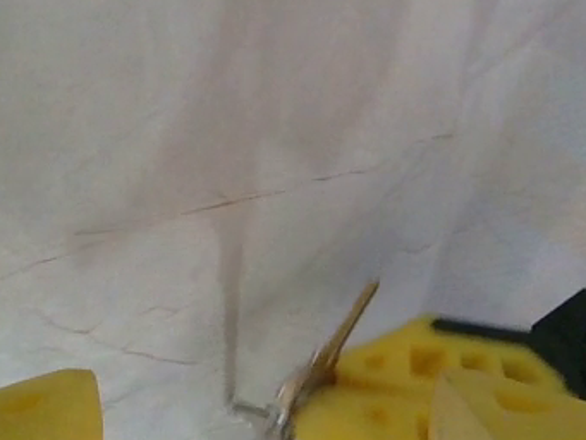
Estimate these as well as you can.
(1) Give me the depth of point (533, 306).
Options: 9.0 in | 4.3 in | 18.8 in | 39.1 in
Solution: 18.8 in
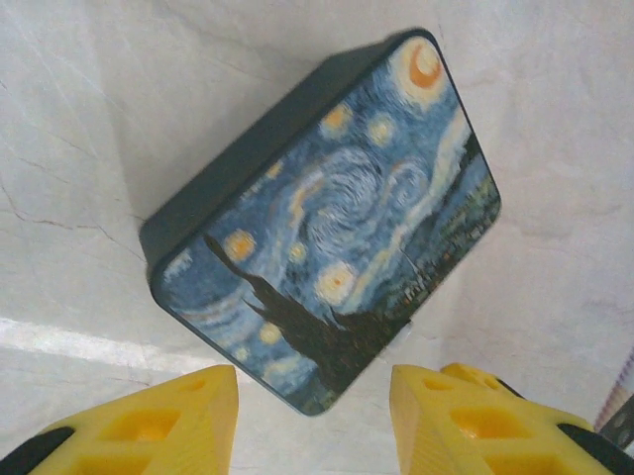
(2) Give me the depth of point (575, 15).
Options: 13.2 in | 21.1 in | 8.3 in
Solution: 13.2 in
